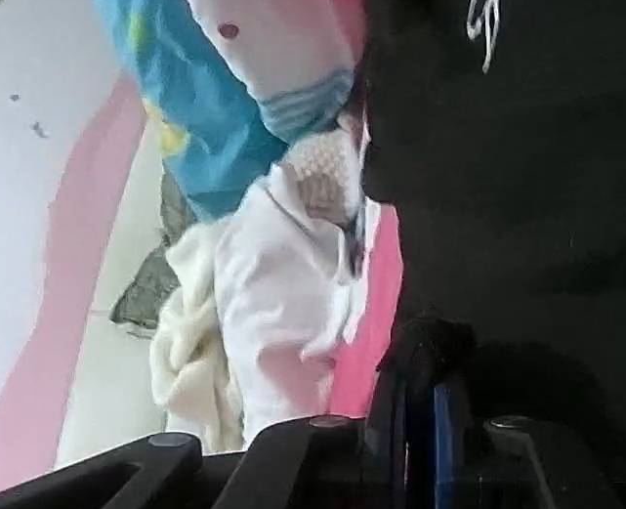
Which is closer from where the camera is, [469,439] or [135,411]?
[469,439]

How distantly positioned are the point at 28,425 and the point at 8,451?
69 millimetres

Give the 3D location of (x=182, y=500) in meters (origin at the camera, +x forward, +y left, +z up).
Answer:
(0.089, 0.017, -0.032)

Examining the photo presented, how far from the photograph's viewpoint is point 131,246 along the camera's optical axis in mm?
1506

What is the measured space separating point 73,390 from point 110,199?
0.482 metres

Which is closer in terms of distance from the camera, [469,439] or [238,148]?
[469,439]

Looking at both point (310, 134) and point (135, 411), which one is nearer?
point (310, 134)

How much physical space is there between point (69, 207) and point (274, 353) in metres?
1.039

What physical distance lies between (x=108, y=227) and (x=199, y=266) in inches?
32.67

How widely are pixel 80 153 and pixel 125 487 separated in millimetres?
1755

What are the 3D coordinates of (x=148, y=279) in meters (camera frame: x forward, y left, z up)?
(1.378, 0.319, -0.051)

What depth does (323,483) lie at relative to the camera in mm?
93

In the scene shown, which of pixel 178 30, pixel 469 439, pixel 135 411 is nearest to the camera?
pixel 469 439

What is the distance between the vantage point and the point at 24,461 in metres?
1.285

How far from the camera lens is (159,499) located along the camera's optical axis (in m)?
0.083

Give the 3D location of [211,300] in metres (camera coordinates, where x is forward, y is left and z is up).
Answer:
(0.828, 0.117, -0.053)

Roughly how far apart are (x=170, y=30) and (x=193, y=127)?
13.3 cm

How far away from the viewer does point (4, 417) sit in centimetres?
133.4

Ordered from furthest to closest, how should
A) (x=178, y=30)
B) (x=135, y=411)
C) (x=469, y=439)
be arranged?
(x=135, y=411)
(x=178, y=30)
(x=469, y=439)

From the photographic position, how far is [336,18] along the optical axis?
2.375ft

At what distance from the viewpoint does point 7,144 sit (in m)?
1.770

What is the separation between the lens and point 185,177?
98.7 centimetres

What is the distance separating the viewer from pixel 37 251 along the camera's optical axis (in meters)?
1.587
